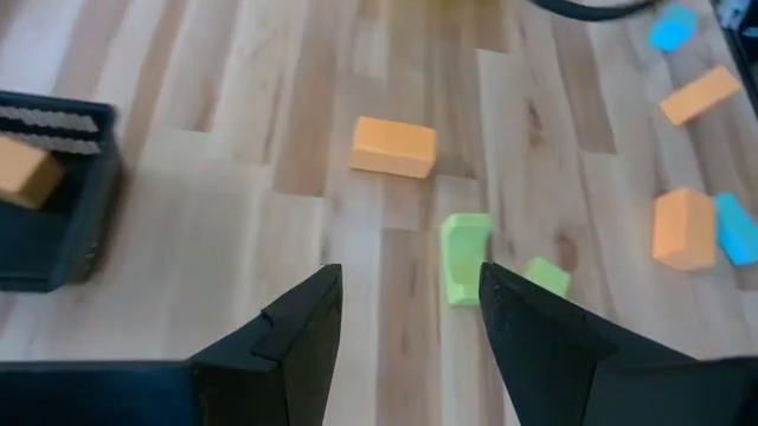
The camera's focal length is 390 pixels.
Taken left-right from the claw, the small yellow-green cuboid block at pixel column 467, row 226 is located 0.049 meters right.
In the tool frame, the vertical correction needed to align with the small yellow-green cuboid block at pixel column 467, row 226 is 0.043 meters down.
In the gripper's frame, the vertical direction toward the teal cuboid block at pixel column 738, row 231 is down.
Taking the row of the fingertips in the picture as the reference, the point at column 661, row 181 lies above it.
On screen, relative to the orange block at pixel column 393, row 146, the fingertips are lower.
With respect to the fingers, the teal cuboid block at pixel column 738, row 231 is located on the right.
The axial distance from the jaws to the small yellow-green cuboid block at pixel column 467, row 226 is 0.154 meters.
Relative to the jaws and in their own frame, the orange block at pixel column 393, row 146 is 0.002 meters left, 0.008 meters up and 0.187 meters forward.
